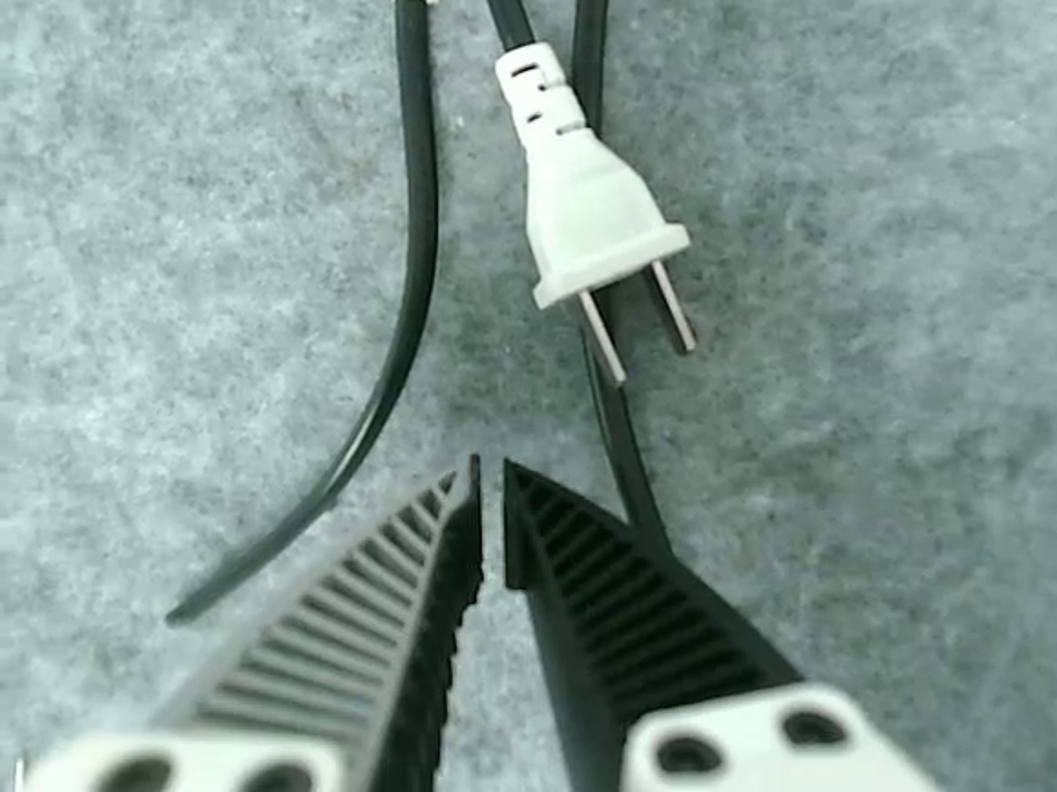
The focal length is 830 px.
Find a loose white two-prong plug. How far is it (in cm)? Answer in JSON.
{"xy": [596, 216], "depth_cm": 10.5}
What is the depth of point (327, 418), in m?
0.125
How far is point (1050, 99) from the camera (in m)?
0.111
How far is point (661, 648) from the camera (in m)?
0.079
